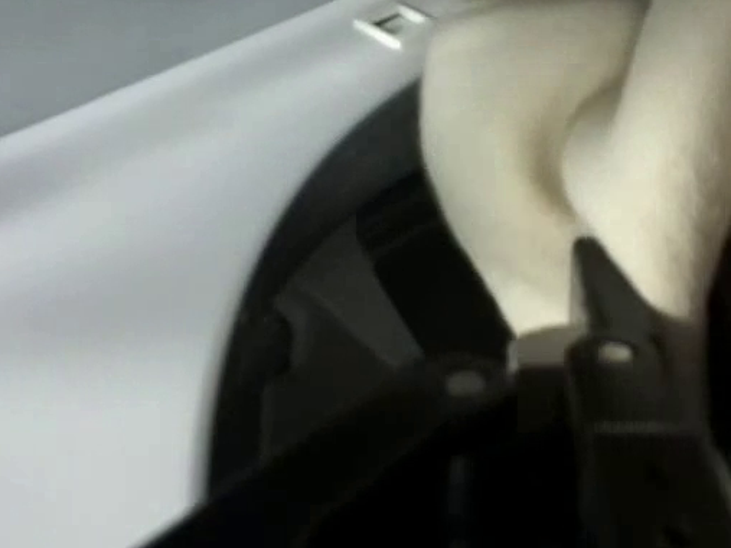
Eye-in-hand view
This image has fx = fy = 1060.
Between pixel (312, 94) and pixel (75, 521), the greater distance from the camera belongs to pixel (312, 94).
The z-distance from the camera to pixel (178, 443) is 20.0 cm.
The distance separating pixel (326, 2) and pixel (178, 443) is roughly 15.3 cm.
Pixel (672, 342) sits 14.1 cm from the camera.
